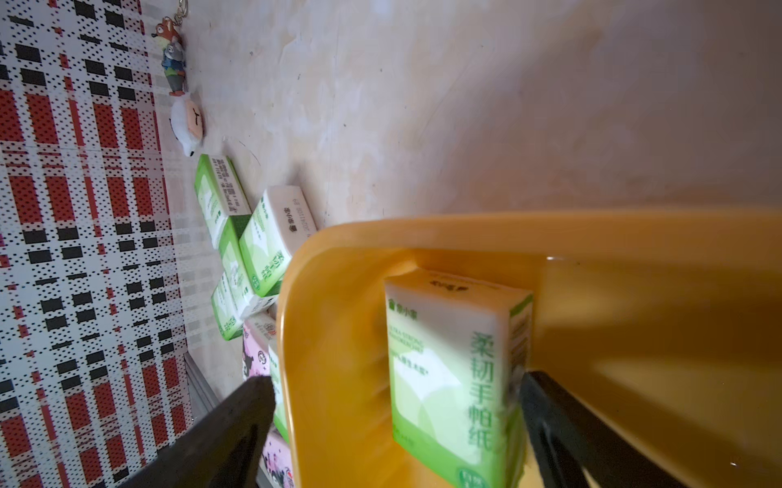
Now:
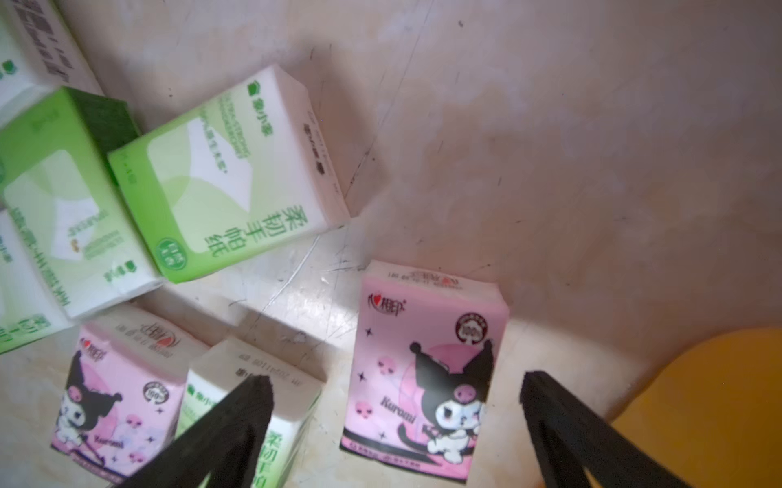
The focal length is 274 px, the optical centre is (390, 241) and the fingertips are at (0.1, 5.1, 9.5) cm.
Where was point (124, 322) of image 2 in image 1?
[258, 321]
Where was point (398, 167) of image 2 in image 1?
[338, 215]
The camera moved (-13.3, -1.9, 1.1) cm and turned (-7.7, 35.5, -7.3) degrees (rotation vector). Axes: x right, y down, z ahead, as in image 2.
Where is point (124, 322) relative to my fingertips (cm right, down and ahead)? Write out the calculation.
Match in image 1: (258, 321)
Lens distortion: small
Without the rotation = (258, 321) rotated by (7.7, -35.5, 7.3) degrees = (-111, 284)
Parallax in x = -111 - 124 = -235 px
Pixels from centre = -111 - 390 = -501 px
Depth = (focal length * move right - pixels from centre * move ahead) / parallax = (274 * (-13.3) - (-501) * 1.1) / (-235) = (-3644.2 - (-551.1)) / (-235) = -3093.1 / (-235) = 13.2 cm
Right of the camera ≈ -12.9 cm
Down from the camera ≈ 3.7 cm
From the fingertips = (right, down, depth) - fingertips = (-12.9, 3.7, 13.2) - (0.1, 5.1, 9.5) = (-13.0, -1.4, 3.7) cm
Would closing now pinch that exact spot? no
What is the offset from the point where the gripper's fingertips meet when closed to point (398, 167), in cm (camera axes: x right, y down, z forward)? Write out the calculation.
Match in image 1: (338, 215)
Lens distortion: small
Without the rotation = (338, 215) rotated by (7.7, -35.5, 7.3) degrees = (108, 133)
Parallax in x = 108 - 398 = -290 px
Pixels from centre = 108 - 390 = -282 px
Depth = (focal length * move right - pixels from centre * move ahead) / parallax = (274 * (-13.3) - (-282) * 1.1) / (-290) = (-3644.2 - (-310.2)) / (-290) = -3334 / (-290) = 11.5 cm
Right of the camera ≈ 0.4 cm
Down from the camera ≈ -2.9 cm
From the fingertips = (right, down, depth) - fingertips = (0.4, -2.9, 11.5) - (0.1, 5.1, 9.5) = (0.3, -8.0, 2.0) cm
Would closing now pinch that exact spot? no
